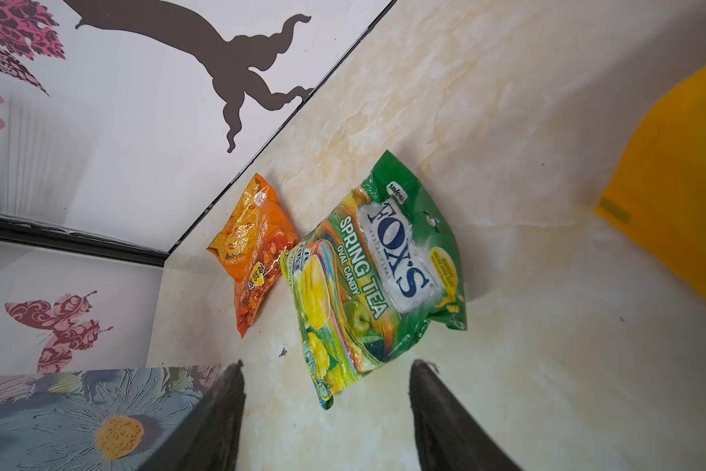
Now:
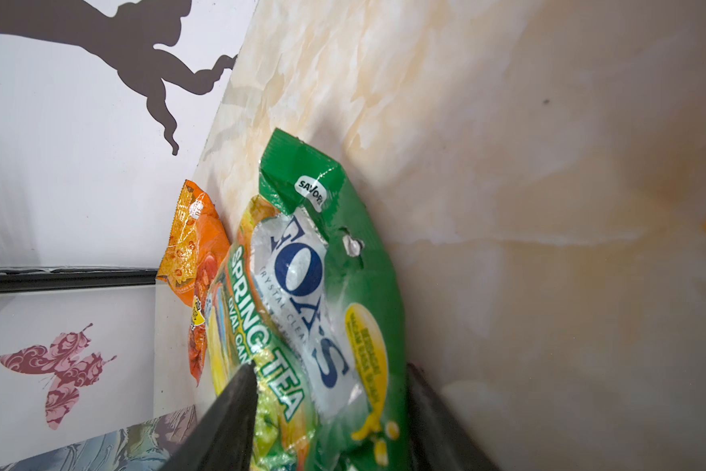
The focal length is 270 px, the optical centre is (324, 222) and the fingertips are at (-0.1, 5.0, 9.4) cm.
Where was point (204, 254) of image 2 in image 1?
[273, 231]
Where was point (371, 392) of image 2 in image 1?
[449, 283]
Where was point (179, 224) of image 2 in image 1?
[241, 207]
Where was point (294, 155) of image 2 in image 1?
[392, 168]
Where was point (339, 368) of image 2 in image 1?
[419, 284]
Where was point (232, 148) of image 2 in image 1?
[302, 157]
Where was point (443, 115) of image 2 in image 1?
[489, 162]
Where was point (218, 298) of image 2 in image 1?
[321, 248]
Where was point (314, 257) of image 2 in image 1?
[401, 227]
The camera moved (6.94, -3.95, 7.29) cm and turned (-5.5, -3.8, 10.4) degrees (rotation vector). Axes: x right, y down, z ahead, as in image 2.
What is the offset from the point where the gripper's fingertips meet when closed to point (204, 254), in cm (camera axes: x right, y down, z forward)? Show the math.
Match in image 1: (273, 231)
Lens distortion: small
Corrected for the turn = (273, 231) rotated by (5.5, 3.8, -10.4) degrees = (291, 213)
Shift in x = 291 - 204 = 87 px
Pixels from centre = 291 - 324 = -33 px
Depth = (focal length * move right - pixels from centre * move ahead) / shift = (270 * 6.94 - (-33) * 7.29) / 87 = (1873.8 - (-240.57)) / 87 = 2114.37 / 87 = 24.3 cm
Right of the camera: about -10.8 cm
Down from the camera: about 2.7 cm
From the fingertips = (right, down, depth) - fingertips = (-10.8, 2.7, 24.3) - (-0.1, 5.0, 9.4) = (-10.7, -2.3, 14.9) cm
Would closing now pinch that exact spot? no
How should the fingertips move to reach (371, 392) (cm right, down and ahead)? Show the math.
Match in image 1: (449, 283)
Lens distortion: small
Corrected for the turn = (449, 283) rotated by (5.5, 3.8, -10.4) degrees = (476, 232)
Shift in y = 232 - 392 = -160 px
Pixels from centre = 232 - 222 = 10 px
Depth = (focal length * move down - pixels from centre * move ahead) / shift = (270 * (-3.95) - 10 * 7.29) / (-160) = (-1066.5 - 72.9) / (-160) = -1139.4 / (-160) = 7.1 cm
Right of the camera: about 1.2 cm
Down from the camera: about 4.2 cm
From the fingertips = (right, down, depth) - fingertips = (1.2, 4.2, 7.1) - (-0.1, 5.0, 9.4) = (1.3, -0.8, -2.3) cm
Would closing now pinch that exact spot? maybe
